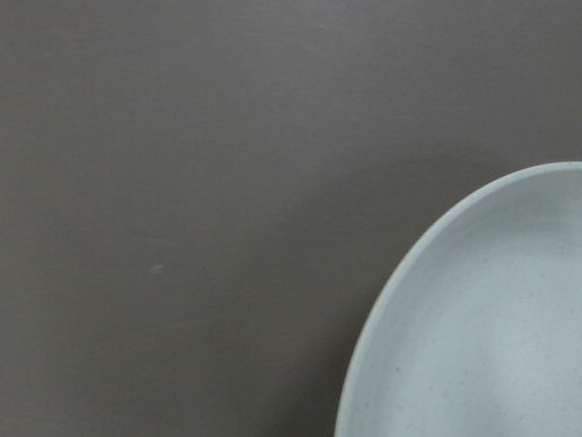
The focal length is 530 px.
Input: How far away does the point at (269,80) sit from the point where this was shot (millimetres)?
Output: 246 mm
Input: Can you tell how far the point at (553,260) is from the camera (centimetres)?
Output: 22.9 cm
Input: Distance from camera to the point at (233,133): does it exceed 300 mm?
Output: no
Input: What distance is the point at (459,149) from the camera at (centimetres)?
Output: 25.3 cm
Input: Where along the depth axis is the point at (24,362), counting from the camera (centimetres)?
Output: 22.2 cm
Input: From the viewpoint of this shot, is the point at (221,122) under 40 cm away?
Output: yes
